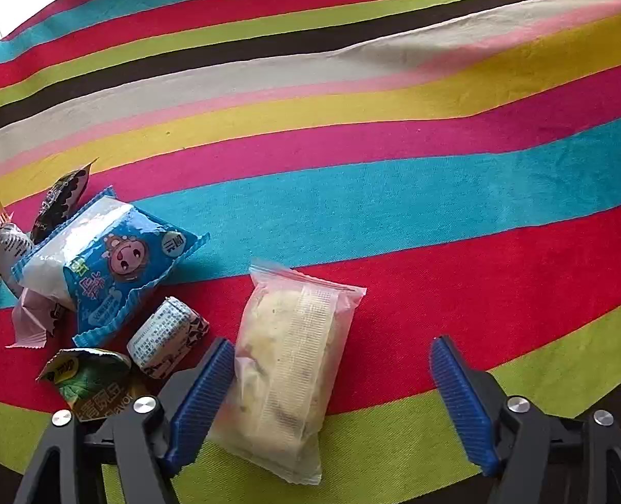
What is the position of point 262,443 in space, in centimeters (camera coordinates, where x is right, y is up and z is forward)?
(-1.8, -6.7, 9.5)

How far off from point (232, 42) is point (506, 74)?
0.895 feet

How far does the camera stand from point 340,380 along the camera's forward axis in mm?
119

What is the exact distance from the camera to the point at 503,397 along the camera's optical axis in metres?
0.070

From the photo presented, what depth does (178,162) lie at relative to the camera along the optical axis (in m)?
0.197

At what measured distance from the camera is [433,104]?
0.717 ft

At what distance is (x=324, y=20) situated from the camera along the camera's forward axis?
0.285 meters

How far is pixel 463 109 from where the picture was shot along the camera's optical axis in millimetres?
212

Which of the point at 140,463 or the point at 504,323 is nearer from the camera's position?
the point at 140,463

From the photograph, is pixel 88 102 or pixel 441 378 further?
pixel 88 102

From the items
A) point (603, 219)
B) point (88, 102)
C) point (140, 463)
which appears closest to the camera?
point (140, 463)

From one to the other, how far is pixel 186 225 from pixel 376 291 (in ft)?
0.351

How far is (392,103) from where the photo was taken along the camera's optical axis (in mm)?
221

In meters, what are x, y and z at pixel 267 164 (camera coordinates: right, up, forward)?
(-0.027, 0.053, 0.188)

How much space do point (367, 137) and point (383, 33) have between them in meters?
0.160

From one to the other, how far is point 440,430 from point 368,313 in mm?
60

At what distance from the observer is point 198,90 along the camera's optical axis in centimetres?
24.6

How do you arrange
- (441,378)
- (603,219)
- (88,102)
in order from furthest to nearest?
(88,102)
(603,219)
(441,378)

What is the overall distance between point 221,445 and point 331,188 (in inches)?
5.51

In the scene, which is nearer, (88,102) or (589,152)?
(589,152)

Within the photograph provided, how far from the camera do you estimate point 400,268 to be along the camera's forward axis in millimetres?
145

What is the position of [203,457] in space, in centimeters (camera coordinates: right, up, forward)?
(-4.5, -8.2, 10.3)

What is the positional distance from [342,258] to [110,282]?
105mm
